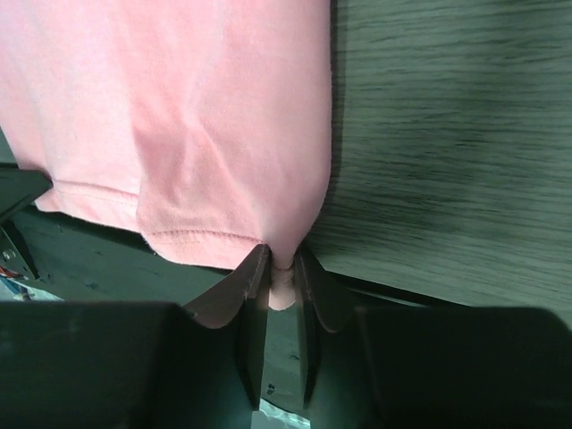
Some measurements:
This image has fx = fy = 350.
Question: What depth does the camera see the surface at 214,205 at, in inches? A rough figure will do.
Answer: Seen from the camera, the surface at 214,205 lies at a depth of 6 in.

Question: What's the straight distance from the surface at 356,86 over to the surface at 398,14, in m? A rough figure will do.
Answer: The surface at 356,86 and the surface at 398,14 are 0.02 m apart.

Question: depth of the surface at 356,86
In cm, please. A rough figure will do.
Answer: The depth of the surface at 356,86 is 10 cm.

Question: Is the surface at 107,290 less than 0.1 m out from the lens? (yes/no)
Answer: No

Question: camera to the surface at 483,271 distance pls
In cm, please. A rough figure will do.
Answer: The estimated depth of the surface at 483,271 from the camera is 11 cm.

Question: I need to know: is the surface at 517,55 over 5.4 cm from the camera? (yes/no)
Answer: Yes

